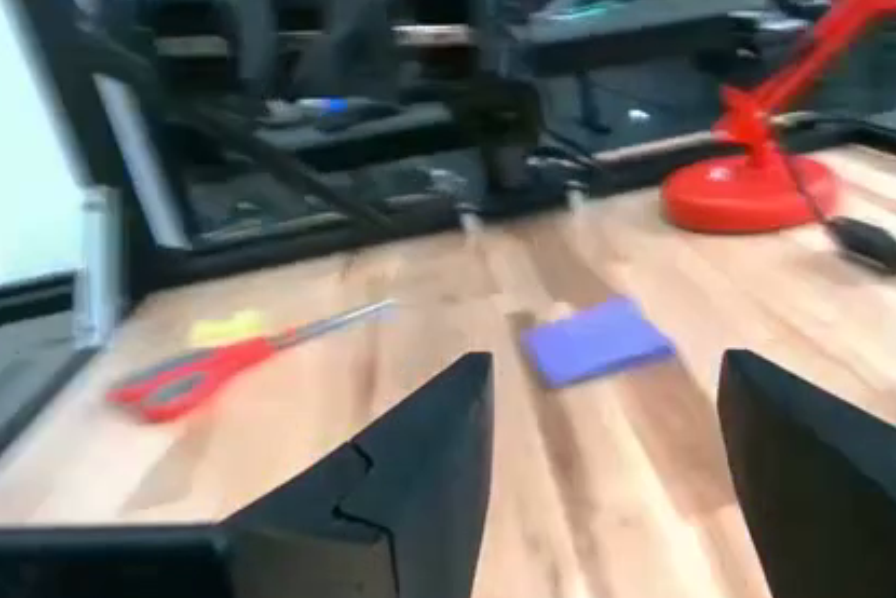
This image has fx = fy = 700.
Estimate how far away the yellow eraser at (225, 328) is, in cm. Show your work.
Real size ≈ 5.8 cm
Edge pixels: (188, 338), (263, 320)
Apparent size = √((263 - 188)² + (338 - 320)²) = 77 px
Depth = focal length × real size / apparent size = 700 × 5.8 / 77 = 52.7 cm
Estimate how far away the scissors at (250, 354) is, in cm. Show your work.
Real size ≈ 17.3 cm
Edge pixels: (127, 407), (367, 305)
Apparent size = √((367 - 127)² + (407 - 305)²) = 261 px
Depth = focal length × real size / apparent size = 700 × 17.3 / 261 = 46.4 cm
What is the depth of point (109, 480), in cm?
37.4
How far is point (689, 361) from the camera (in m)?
0.396
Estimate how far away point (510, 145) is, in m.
0.674
